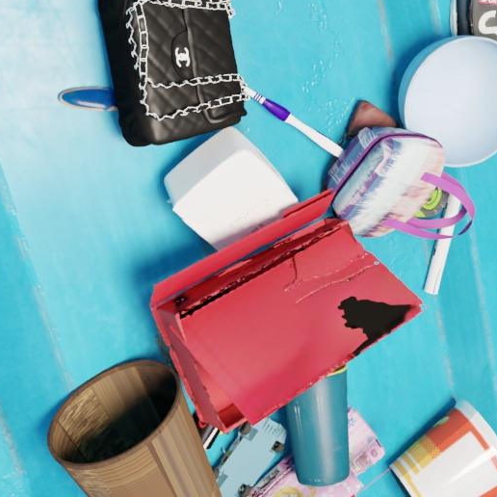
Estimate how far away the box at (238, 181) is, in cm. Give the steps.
Edge pixels: (192, 151), (257, 229)
Real size across the view ≈ 10.3 cm
Size in pixels = √((257 − 192)² + (229 − 151)²) = 102 px
Focal length ≈ 880 px
Depth = focal length × real size ÷ size in pixels = 880 × 10.3 ÷ 102 = 88.9 cm
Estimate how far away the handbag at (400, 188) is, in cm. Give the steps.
Edge pixels: (331, 208), (475, 208)
Real size across the view ≈ 15.8 cm
Size in pixels = 475 − 331 = 144 px
Depth = focal length × real size ÷ size in pixels = 880 × 15.8 ÷ 144 = 96.6 cm
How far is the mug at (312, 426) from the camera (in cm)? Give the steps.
Edge pixels: (315, 382), (321, 486)
Real size across the view ≈ 11.5 cm
Size in pixels = √((321 − 315)² + (486 − 382)²) = 104 px
Depth = focal length × real size ÷ size in pixels = 880 × 11.5 ÷ 104 = 97.3 cm
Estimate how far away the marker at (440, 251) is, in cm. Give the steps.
Edge pixels: (454, 196), (428, 294)
Real size across the view ≈ 12.2 cm
Size in pixels = √((454 − 428)² + (294 − 196)²) = 101 px
Depth = focal length × real size ÷ size in pixels = 880 × 12.2 ÷ 101 = 106.3 cm
